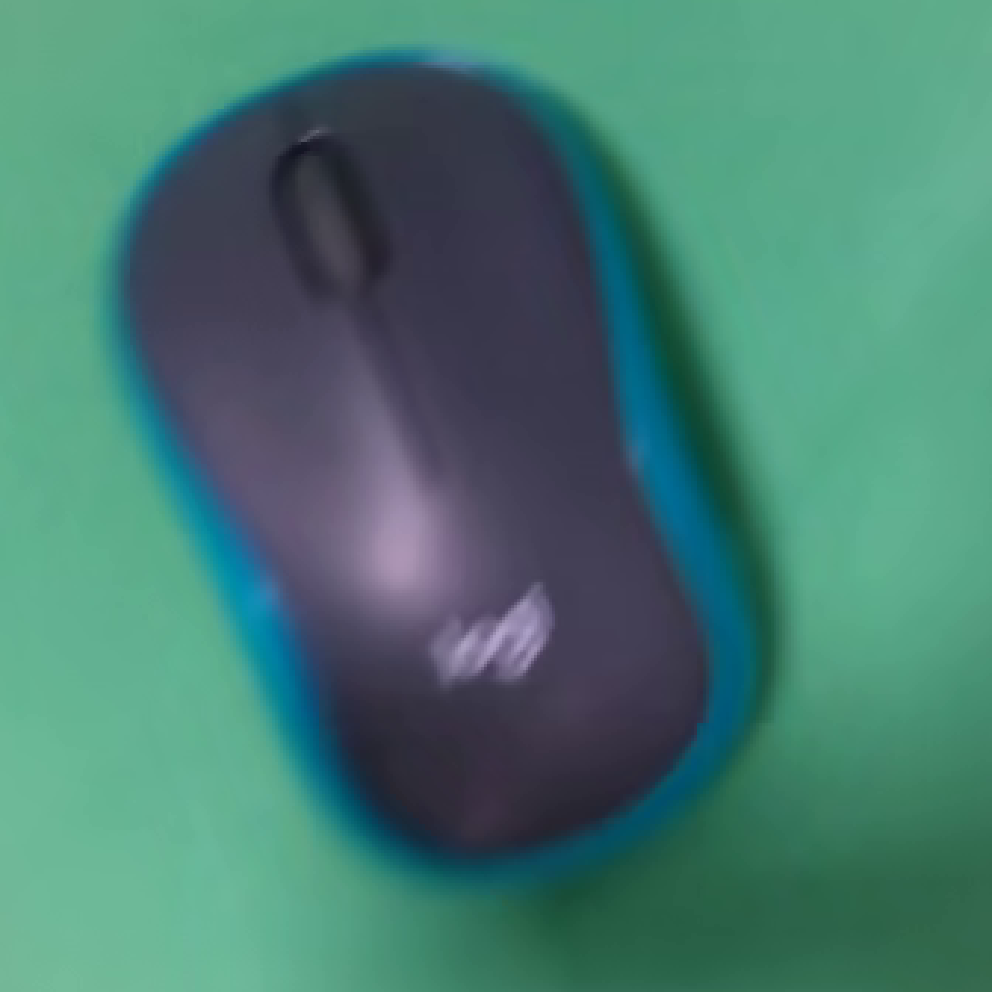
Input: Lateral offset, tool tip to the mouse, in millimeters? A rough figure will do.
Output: 14 left
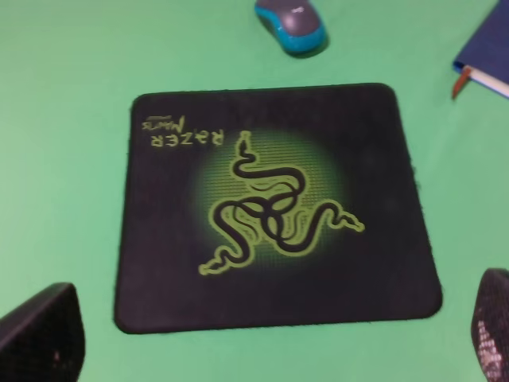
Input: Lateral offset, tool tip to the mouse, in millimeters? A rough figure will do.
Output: 36 right
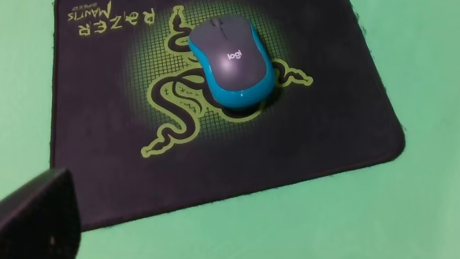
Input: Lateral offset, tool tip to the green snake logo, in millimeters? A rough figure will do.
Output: 65 left
